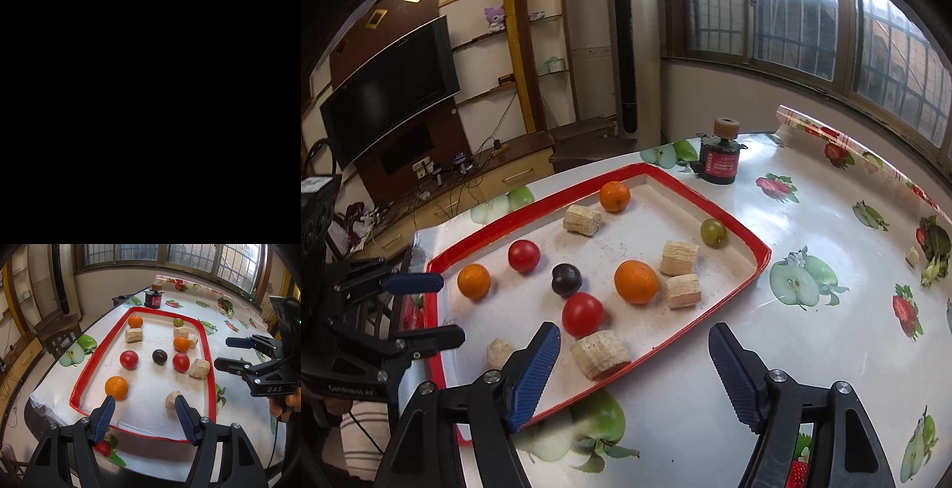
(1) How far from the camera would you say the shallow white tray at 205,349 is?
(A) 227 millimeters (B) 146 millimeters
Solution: (A) 227 millimeters
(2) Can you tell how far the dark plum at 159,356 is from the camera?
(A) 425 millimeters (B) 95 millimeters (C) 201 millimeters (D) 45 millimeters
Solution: (C) 201 millimeters
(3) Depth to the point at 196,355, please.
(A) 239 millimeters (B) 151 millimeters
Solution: (A) 239 millimeters
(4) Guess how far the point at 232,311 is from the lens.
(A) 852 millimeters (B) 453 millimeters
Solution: (B) 453 millimeters
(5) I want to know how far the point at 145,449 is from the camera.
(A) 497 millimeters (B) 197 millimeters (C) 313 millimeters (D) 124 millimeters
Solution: (D) 124 millimeters
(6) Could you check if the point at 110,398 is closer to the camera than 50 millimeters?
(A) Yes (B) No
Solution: (B) No
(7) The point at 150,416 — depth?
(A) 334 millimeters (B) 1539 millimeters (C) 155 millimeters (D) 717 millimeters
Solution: (C) 155 millimeters
